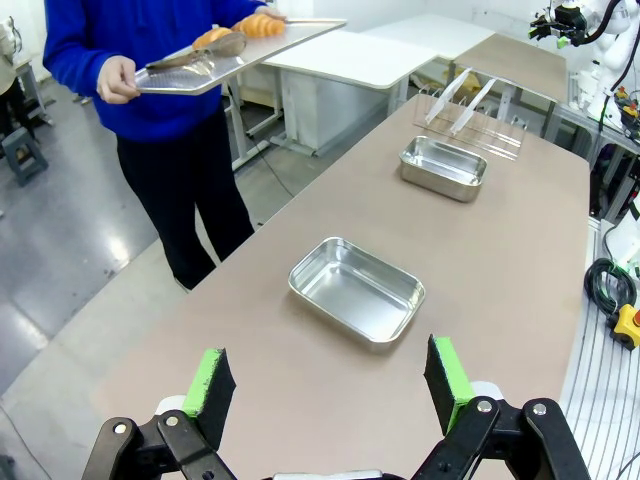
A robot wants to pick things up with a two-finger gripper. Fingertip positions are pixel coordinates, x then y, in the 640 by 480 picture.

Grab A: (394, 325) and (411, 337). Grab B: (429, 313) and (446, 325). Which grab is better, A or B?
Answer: A

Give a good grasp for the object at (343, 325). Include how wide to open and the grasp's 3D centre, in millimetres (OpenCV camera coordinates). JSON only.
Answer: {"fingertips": [[397, 318], [413, 335]], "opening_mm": 35, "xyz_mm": [128, 121, 526]}

